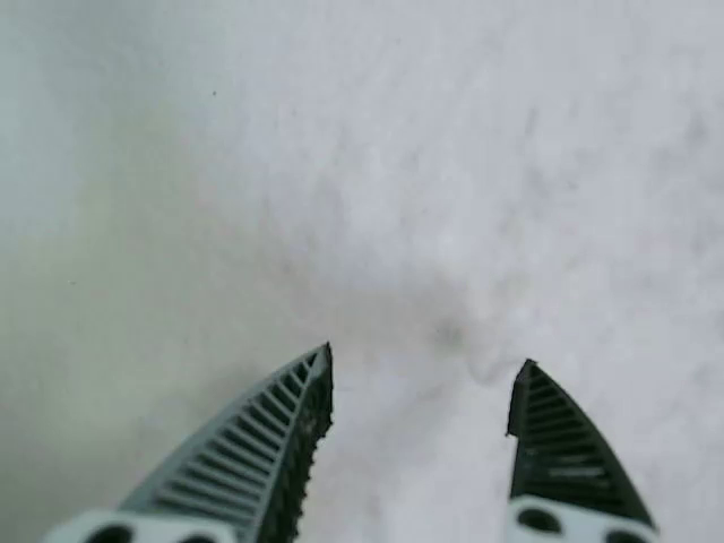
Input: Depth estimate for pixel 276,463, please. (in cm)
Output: Roughly 9.1 cm from the viewpoint.
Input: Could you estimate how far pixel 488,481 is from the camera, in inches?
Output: The depth is 5.6 in.
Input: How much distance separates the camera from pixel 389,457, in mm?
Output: 144 mm, roughly.
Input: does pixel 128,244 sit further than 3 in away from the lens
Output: yes
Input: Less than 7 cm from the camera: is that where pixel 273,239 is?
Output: no
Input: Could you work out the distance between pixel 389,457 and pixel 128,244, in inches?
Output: Best guess: 3.8 in.
